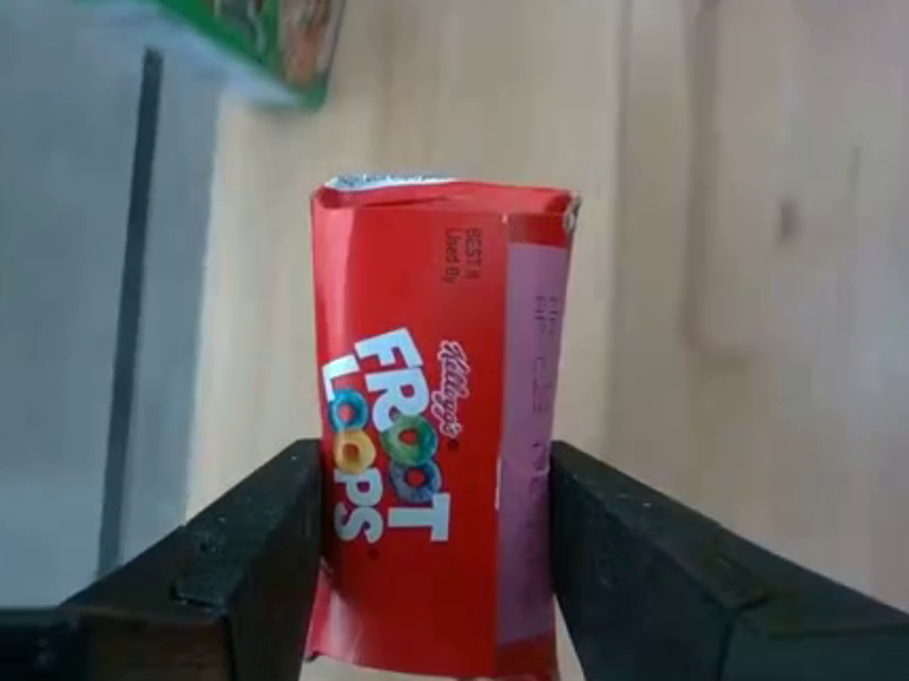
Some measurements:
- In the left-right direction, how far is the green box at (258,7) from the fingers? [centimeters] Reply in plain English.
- The lateral offset of the green box at (258,7) from the gripper fingertips is 5.4cm left.
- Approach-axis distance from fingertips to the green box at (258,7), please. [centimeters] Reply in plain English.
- Only counting the approach direction, the green box at (258,7) is forward of the fingertip plane by 20.1cm.
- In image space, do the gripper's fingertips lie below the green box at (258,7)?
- Yes.
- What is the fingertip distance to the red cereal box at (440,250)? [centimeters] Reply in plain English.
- Distance from the claw tips to the red cereal box at (440,250) is estimated at 3.6cm.
